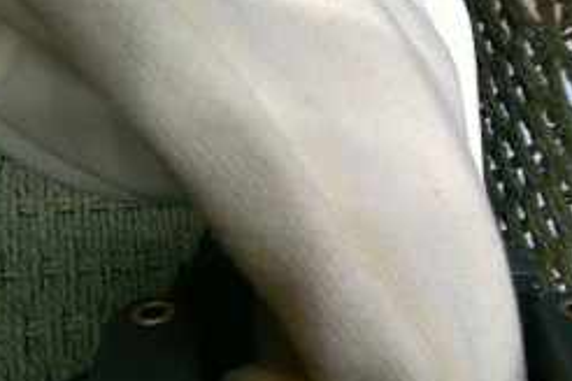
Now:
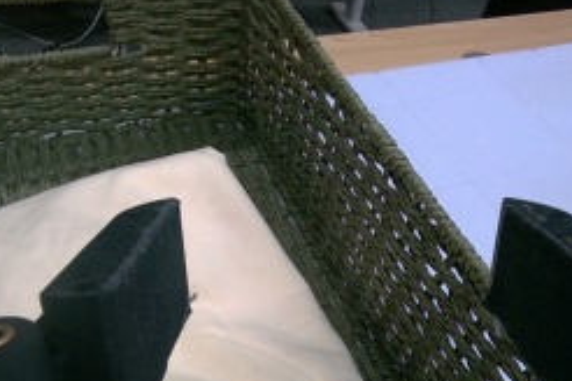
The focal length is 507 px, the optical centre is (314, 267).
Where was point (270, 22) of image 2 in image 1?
out of view
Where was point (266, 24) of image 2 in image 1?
out of view
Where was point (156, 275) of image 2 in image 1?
on the gripper
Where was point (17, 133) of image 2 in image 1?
out of view
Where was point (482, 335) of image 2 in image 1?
out of view
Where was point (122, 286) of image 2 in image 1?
on the gripper
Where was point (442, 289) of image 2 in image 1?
out of view
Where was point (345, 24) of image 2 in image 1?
out of view
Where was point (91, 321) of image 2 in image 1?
on the gripper
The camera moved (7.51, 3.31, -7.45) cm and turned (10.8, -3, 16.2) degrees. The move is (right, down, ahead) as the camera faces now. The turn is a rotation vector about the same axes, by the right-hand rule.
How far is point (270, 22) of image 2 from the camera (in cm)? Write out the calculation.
Match in image 1: out of view, so can't triangulate
Depth ≈ 29.1 cm
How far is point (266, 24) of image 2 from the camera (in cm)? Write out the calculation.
Match in image 1: out of view, so can't triangulate
Depth ≈ 29.9 cm
